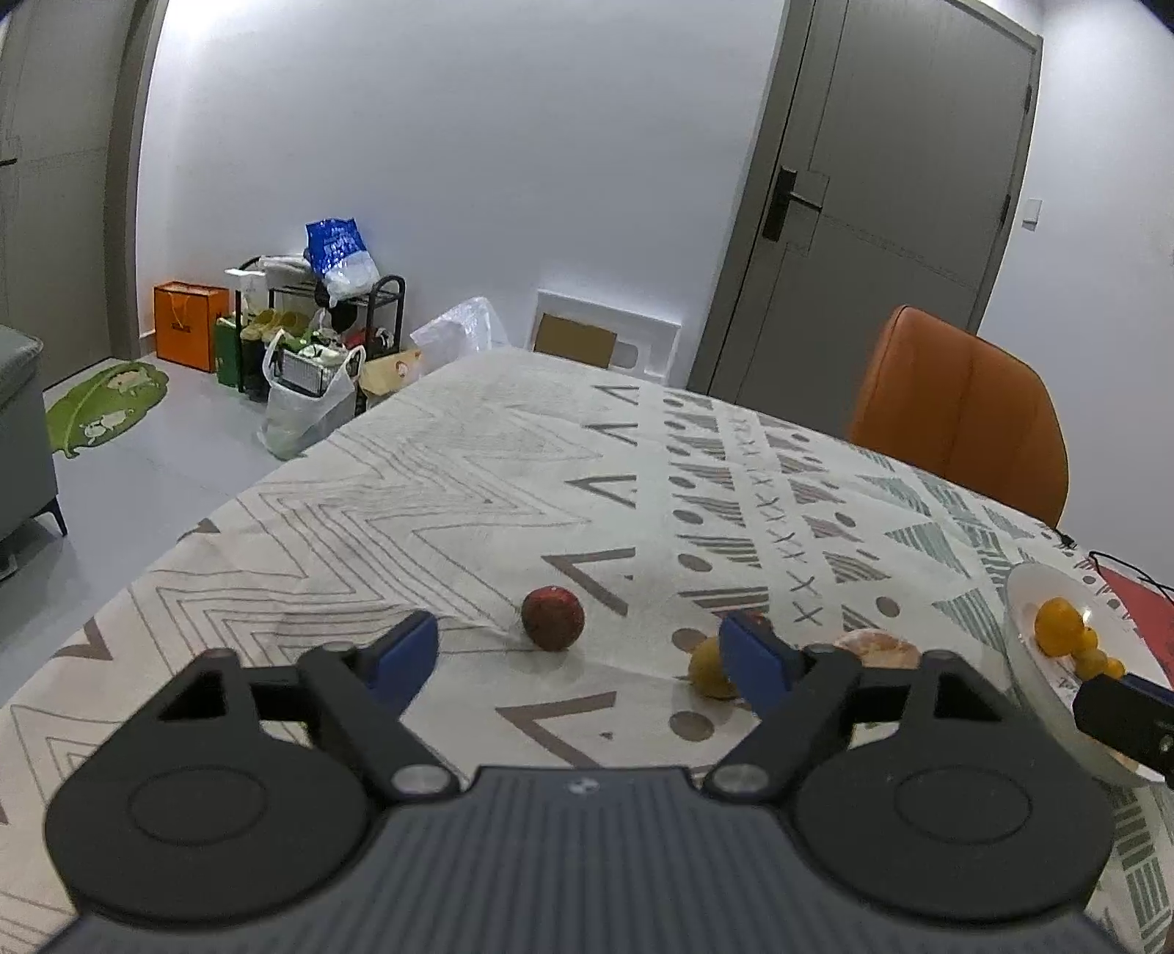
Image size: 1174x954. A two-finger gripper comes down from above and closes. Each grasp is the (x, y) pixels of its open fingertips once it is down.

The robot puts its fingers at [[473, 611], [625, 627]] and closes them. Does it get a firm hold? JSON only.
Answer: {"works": true}

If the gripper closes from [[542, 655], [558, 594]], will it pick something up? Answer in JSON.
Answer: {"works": true}

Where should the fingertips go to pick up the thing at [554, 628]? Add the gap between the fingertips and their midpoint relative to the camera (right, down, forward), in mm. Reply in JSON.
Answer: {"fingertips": [[513, 583], [593, 667]], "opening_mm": 54, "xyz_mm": [-13, 54, 218]}

